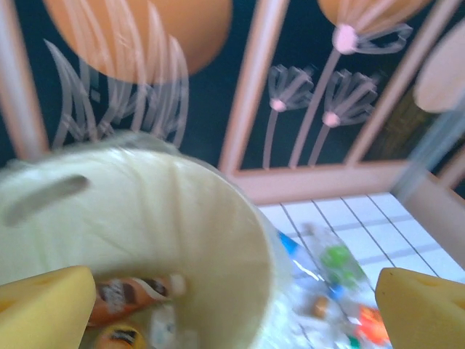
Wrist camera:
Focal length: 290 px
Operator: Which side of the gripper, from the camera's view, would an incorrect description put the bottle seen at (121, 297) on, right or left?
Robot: right
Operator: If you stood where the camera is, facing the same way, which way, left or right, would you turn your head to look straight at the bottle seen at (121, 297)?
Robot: left
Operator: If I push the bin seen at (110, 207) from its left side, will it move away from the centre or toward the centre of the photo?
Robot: toward the centre
